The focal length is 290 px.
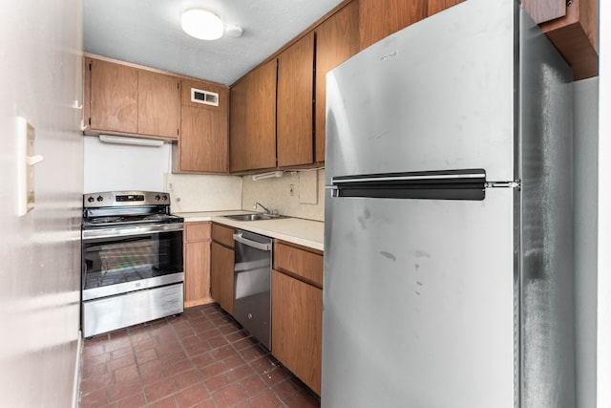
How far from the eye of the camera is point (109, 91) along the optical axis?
258 cm

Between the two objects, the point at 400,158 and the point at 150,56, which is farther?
the point at 150,56

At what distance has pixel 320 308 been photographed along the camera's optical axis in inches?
61.0

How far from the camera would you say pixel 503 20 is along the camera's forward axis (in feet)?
2.37

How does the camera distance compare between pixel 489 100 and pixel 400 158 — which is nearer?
pixel 489 100

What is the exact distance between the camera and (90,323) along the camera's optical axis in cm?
222

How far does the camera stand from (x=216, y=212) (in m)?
3.33

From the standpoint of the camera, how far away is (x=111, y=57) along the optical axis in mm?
2553

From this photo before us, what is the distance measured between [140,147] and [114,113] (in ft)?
1.58

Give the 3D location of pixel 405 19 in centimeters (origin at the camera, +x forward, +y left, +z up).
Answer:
(110, -38, 71)

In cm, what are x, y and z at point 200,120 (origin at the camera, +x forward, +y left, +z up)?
(308, 112, 89)

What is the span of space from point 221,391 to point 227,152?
2329mm

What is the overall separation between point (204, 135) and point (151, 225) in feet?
3.73

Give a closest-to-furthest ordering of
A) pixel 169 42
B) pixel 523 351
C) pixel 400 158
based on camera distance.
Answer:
pixel 523 351 < pixel 400 158 < pixel 169 42

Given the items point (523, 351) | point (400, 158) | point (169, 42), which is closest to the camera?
point (523, 351)

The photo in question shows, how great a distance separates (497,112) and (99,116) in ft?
9.83

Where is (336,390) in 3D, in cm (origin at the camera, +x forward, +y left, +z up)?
(120, -13, -78)

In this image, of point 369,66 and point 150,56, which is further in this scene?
point 150,56

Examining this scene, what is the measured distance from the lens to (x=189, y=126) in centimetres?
301

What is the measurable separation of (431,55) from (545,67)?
0.32m

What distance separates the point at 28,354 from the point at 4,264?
24 centimetres

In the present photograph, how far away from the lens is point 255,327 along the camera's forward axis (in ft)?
6.93

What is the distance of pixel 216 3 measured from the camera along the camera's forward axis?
5.85ft
